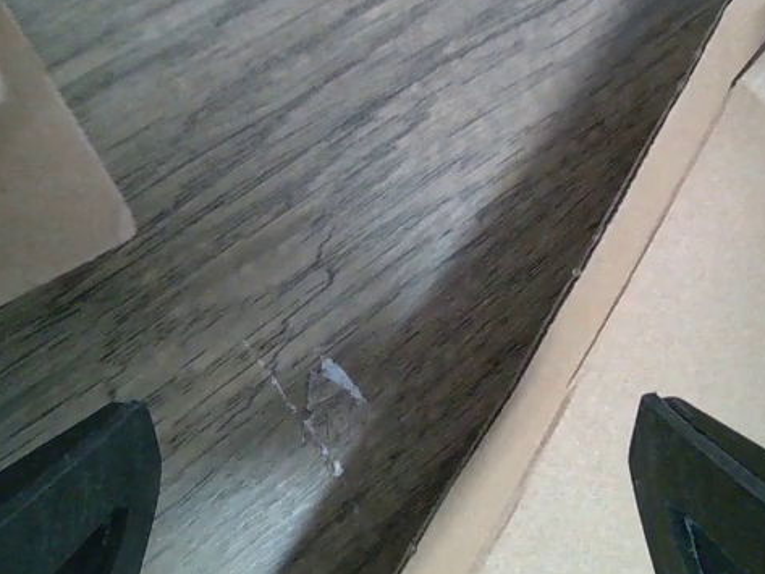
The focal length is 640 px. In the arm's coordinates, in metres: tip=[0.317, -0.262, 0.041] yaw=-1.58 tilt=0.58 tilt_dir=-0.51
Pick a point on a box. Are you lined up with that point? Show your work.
Box: pixel (738, 287)
Where the gripper would land: (347, 393)
Offset right in the picture: about 0.098 m
Offset up in the picture: about 0.018 m
Picture right, in the arm's axes = (cos(yaw), sin(yaw)) = (cos(-1.58), sin(-1.58)) = (-0.009, -1.000)
Picture up, in the arm's axes = (-sin(yaw), cos(yaw)) = (1.000, -0.009)
Move = offset right * picture right + offset up * picture up = 0.098 * (-0.009, -1.000) + 0.018 * (1.000, -0.009) = (0.017, -0.098) m
Target = tip + move = (0.317, -0.262) + (0.017, -0.098) = (0.334, -0.360) m
Distance to move = sqrt(0.017^2 + (-0.098)^2) = 0.099 m
Lined up (within 0.02 m)? 0.099 >= 0.02, so no
